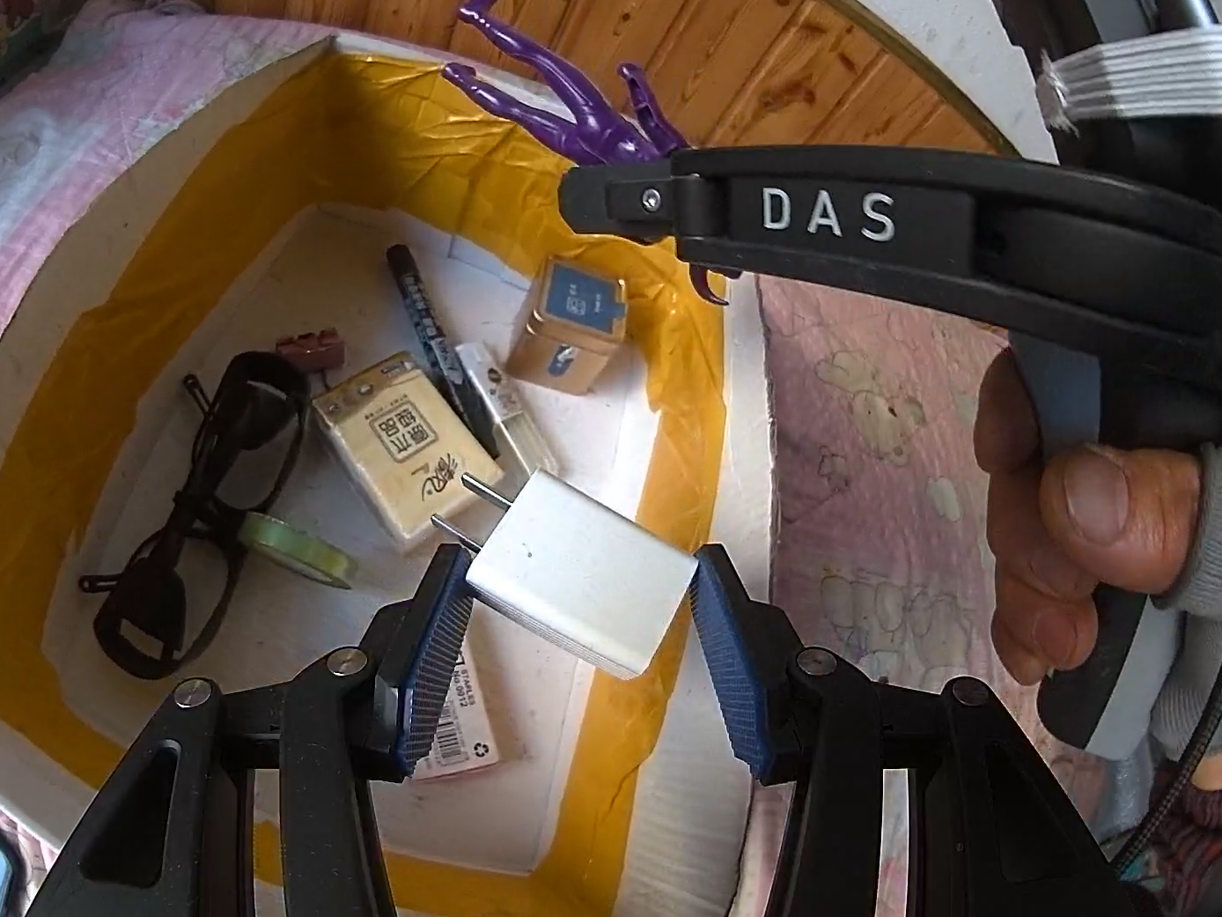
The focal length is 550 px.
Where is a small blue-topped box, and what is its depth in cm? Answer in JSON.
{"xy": [573, 327], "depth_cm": 25.2}
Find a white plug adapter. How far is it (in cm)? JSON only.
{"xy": [586, 582], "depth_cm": 10.7}
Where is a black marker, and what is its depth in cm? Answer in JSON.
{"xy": [428, 327], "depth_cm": 26.3}
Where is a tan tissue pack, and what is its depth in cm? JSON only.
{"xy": [401, 441], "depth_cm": 21.6}
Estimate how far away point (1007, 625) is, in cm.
9.3
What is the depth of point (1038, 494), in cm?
7.7
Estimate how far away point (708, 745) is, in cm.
12.7
